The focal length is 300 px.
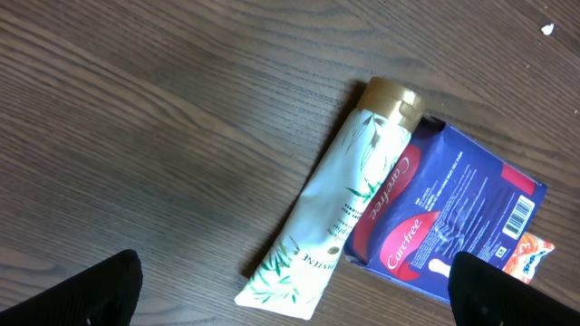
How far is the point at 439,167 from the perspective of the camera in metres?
0.21

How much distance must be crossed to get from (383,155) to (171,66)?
6.64 inches

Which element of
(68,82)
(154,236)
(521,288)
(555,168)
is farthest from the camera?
(555,168)

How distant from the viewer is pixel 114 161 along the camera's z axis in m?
0.22

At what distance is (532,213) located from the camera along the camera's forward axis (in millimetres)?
230

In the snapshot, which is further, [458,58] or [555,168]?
[555,168]

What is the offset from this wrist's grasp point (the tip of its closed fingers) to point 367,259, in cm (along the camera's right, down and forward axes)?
(5.8, 3.7, 12.1)

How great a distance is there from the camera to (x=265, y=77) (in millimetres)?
231

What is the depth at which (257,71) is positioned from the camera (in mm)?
229

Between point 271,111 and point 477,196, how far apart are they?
6.61 inches

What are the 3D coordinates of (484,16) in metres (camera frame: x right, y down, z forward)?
(0.168, -0.128, 0.253)

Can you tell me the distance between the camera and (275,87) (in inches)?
9.20

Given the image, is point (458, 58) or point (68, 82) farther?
point (458, 58)

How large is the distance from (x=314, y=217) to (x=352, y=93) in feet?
0.35

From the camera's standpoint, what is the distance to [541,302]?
0.06 meters

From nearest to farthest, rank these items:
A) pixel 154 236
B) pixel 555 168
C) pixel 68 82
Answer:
pixel 68 82
pixel 154 236
pixel 555 168

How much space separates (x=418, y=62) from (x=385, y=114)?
80 mm

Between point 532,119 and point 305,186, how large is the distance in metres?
0.23

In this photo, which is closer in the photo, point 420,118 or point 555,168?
point 420,118

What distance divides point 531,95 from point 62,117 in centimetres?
39.9

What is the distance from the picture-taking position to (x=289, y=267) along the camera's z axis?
227 millimetres

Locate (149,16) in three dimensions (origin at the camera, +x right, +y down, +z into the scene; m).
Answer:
(-0.102, -0.106, 0.210)

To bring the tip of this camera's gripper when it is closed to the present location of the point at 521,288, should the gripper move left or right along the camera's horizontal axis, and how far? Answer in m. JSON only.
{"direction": "right", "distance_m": 0.056}

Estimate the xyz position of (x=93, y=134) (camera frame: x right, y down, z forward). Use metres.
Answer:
(-0.147, -0.022, 0.217)

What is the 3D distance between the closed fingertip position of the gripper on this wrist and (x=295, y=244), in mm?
137

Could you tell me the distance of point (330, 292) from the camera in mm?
275

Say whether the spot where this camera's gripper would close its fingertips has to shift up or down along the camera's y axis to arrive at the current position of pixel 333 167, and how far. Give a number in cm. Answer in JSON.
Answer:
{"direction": "up", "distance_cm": 3.1}
